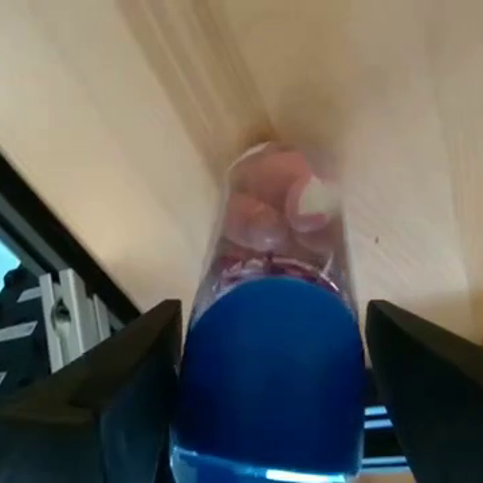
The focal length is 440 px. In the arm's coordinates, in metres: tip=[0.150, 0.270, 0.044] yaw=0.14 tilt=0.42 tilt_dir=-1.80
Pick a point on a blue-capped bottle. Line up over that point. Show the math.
Blue-capped bottle: pixel (271, 362)
Where the gripper would land: (295, 201)
Offset right in the image ≈ -0.001 m
Offset up in the image ≈ 0.017 m (measured parallel to the ground, though from here the point appears below the landing spot)
Image right, in the arm's axes = (cos(yaw), sin(yaw)) = (cos(0.14), sin(0.14)) = (0.990, 0.140)
Image up, in the arm's axes = (-sin(yaw), cos(yaw)) = (-0.140, 0.990)
Move = offset right × image right + offset up × image up = -0.001 × (0.990, 0.140) + 0.017 × (-0.140, 0.990) = (-0.003, 0.017) m
Target = tip + move = (0.150, 0.270) + (-0.003, 0.017) = (0.147, 0.287) m
Distance to move = √((-0.003)² + 0.017²) = 0.017 m
Lined up to begin with (within 0.02 m)? 0.017 < 0.02, so yes
